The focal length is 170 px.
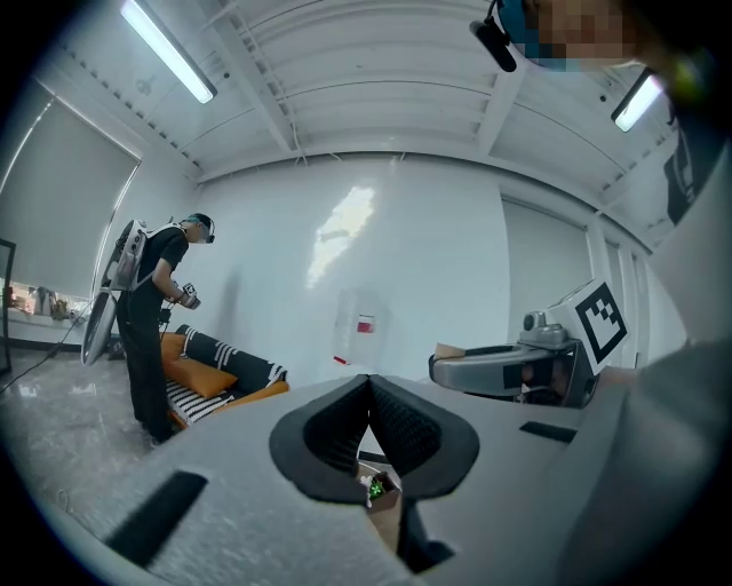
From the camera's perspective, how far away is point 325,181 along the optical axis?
5.087 ft

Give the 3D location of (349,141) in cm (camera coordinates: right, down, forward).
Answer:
(-17.2, -150.4, 140.9)

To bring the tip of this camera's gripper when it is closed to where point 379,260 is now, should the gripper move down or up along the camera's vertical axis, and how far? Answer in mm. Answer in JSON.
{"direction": "up", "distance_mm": 286}

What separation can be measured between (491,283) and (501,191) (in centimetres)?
111.2

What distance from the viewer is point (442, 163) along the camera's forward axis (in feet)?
4.702

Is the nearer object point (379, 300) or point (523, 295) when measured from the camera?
point (379, 300)

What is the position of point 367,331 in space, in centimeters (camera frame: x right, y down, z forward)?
(0.7, 24.4, 99.5)

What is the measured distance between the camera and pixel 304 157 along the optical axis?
5.125 feet

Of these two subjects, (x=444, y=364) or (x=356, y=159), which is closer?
(x=444, y=364)

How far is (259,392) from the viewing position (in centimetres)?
94.2

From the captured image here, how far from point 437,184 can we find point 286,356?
2.019 metres

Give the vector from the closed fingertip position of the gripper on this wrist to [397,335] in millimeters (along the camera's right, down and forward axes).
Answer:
(217, 280, 1099)

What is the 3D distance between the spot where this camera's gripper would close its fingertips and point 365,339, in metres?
0.912

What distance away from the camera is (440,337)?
1.168 meters

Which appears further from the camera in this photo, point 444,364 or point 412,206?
point 412,206

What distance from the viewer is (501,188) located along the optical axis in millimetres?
1365

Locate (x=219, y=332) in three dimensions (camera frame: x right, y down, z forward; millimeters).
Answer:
(-1499, 433, 1404)

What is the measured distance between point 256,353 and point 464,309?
69.20 inches

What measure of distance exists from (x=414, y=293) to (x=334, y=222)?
2.994 ft

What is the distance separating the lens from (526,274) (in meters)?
1.285

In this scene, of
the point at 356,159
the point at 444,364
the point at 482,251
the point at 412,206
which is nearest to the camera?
the point at 444,364

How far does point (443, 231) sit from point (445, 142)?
94.9 centimetres

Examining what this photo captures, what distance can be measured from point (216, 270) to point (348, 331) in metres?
1.714

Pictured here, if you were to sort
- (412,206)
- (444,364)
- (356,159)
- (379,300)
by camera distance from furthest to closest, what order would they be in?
(356,159) → (412,206) → (379,300) → (444,364)

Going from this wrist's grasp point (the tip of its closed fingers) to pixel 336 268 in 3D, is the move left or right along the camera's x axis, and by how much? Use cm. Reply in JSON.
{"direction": "left", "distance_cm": 24.6}

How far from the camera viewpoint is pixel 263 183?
5.535ft

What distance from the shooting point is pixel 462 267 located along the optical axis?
48.59 inches
